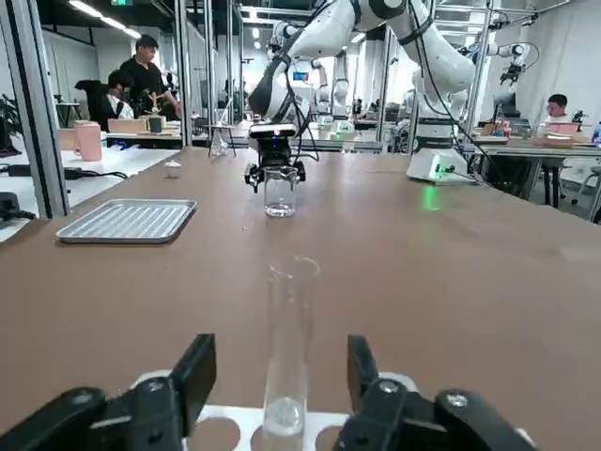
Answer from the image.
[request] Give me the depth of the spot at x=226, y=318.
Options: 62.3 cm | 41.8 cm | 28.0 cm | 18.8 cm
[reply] 41.8 cm
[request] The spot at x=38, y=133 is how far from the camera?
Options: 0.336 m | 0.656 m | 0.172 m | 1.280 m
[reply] 0.656 m
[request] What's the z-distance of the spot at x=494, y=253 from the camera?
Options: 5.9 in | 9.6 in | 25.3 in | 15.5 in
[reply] 25.3 in
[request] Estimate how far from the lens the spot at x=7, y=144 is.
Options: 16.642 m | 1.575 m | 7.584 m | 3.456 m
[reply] 1.575 m
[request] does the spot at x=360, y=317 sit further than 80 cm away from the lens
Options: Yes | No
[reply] No
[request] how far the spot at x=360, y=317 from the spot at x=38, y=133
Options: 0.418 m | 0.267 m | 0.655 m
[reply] 0.655 m
